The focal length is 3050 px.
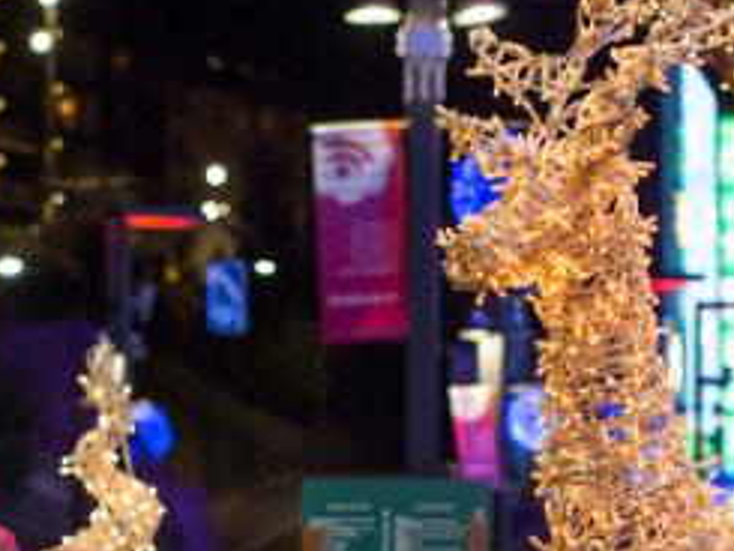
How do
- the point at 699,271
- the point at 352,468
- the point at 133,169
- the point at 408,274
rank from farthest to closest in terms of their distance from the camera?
the point at 133,169 → the point at 352,468 → the point at 699,271 → the point at 408,274

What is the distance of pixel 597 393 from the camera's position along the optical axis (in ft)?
25.0

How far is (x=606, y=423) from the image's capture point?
7622mm

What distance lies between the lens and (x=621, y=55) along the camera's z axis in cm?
769

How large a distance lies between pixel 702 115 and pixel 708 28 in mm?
34135

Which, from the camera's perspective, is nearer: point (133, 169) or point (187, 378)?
point (187, 378)

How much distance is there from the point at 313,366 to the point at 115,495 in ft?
145

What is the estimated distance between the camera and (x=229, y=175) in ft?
199

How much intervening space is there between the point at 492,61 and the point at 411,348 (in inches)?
286

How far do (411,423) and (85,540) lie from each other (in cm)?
683

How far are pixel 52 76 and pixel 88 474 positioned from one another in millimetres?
59396

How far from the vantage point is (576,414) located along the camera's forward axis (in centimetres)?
762

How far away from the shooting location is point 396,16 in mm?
17166

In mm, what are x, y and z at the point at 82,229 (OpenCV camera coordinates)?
(-5138, -839, 54964)

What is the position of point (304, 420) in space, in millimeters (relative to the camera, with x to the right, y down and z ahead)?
(-1086, 2508, 52573)

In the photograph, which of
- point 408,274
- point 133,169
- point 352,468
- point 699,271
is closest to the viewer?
point 408,274

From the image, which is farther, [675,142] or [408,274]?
[675,142]

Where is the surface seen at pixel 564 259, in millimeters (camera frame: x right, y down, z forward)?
(492, -41, 7604)

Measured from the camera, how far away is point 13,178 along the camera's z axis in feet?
221

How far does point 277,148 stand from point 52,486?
22.9 m

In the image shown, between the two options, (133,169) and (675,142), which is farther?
(133,169)

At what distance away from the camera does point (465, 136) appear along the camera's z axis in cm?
777

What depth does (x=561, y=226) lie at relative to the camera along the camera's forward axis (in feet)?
24.9
